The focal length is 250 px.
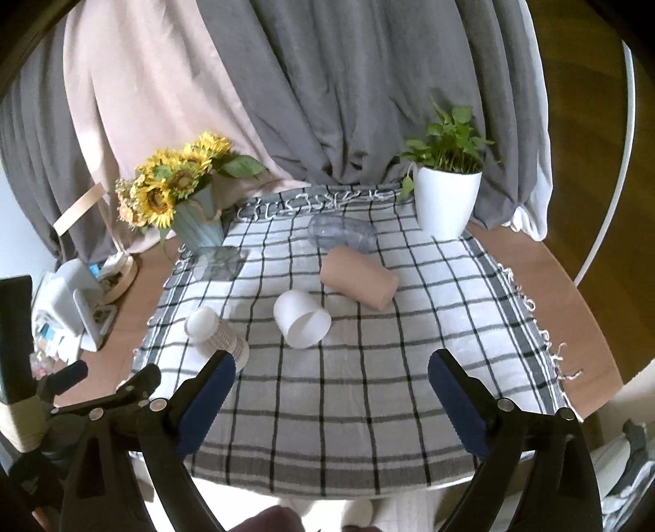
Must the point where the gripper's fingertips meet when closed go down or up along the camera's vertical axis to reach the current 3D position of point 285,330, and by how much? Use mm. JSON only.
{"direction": "down", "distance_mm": 27}

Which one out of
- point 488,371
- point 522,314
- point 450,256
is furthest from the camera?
point 450,256

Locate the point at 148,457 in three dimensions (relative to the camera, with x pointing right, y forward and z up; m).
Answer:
(-0.051, 0.043, -0.049)

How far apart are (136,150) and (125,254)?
0.311 metres

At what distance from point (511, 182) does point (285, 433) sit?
590 millimetres

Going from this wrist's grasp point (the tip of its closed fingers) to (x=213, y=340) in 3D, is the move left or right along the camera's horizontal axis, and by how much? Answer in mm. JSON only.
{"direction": "left", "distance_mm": 149}

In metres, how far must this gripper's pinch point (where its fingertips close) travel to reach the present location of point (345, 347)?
0.221

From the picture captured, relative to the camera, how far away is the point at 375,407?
0.276 metres

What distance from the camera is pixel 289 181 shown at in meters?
0.631

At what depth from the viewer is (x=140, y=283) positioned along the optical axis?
1.742ft

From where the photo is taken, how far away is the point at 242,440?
25.9 cm

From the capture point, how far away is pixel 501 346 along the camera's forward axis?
0.296m

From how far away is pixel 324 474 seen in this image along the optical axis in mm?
223

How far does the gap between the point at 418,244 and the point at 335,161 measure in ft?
0.913

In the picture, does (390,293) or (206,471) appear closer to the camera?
(206,471)

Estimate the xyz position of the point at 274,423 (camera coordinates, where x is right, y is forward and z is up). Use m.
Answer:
(-0.071, 0.274, -0.179)

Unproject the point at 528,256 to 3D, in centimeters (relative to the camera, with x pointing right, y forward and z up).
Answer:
(42.6, 41.9, 5.3)

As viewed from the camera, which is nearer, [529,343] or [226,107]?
[529,343]

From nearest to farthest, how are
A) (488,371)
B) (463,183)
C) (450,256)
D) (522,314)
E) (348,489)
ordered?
(348,489) < (488,371) < (522,314) < (463,183) < (450,256)

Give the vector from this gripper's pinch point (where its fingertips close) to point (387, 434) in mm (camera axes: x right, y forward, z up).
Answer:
(65, 119, -142)

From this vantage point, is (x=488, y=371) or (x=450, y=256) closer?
(x=488, y=371)

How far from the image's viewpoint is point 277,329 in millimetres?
379

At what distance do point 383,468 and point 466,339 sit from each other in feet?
0.688

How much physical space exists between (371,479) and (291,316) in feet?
0.730

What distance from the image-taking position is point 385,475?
0.699 feet

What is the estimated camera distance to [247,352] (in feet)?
1.146

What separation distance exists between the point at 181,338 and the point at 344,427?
1.035 feet
